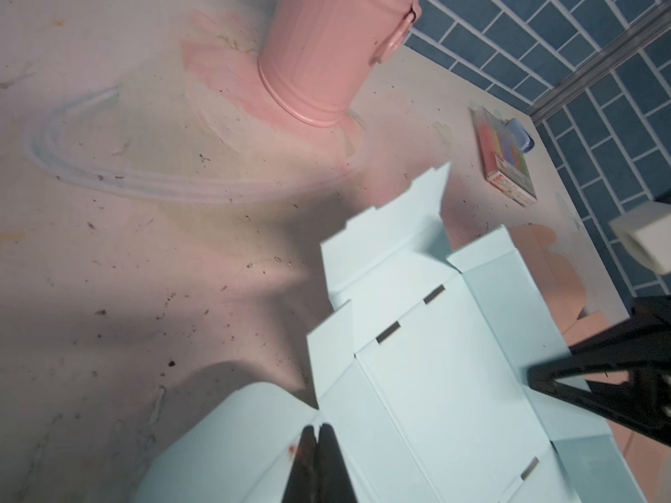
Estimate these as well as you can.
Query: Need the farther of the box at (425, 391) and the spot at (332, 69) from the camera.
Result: Probably the spot at (332, 69).
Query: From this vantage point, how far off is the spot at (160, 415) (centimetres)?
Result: Its depth is about 12.8 cm.
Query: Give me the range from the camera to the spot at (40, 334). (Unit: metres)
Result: About 0.117 m from the camera.
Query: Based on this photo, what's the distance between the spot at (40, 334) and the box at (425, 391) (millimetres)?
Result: Best guess: 218 mm.
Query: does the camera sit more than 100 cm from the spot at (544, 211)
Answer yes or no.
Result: No.
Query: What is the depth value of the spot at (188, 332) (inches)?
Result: 5.9 in from the camera.
